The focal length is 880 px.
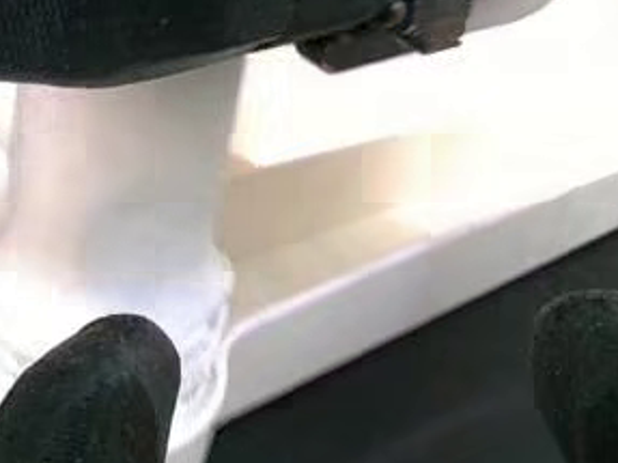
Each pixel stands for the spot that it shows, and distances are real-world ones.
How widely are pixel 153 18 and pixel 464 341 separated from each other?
216 millimetres

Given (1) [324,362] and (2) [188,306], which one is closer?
(2) [188,306]

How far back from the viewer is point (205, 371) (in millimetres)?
181

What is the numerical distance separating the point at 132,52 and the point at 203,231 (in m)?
0.076

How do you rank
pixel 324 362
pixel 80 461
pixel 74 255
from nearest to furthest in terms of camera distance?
pixel 80 461 < pixel 74 255 < pixel 324 362

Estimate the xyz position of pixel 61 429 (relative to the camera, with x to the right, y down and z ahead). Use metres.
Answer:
(-0.021, 0.017, 0.074)

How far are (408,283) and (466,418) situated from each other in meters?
0.044

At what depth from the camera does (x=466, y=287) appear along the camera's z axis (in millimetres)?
289

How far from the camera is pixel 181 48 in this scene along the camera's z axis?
0.289 ft

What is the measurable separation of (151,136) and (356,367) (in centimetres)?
14.2

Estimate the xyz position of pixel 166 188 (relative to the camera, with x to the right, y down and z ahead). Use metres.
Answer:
(-0.024, -0.007, 0.145)

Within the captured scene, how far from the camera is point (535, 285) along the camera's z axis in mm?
312

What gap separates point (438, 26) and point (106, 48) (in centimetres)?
6.0

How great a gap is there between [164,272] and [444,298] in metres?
0.146

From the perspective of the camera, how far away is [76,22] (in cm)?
7.9

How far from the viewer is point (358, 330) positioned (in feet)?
0.846

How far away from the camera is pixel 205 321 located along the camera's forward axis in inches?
6.83

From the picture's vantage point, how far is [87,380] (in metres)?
0.081

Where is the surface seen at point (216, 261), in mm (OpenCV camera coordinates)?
(-18, 6, 170)

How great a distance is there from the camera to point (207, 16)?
8.6 cm

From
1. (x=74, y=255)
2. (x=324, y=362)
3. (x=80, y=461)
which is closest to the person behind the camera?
(x=80, y=461)

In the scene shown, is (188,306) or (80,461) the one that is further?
(188,306)
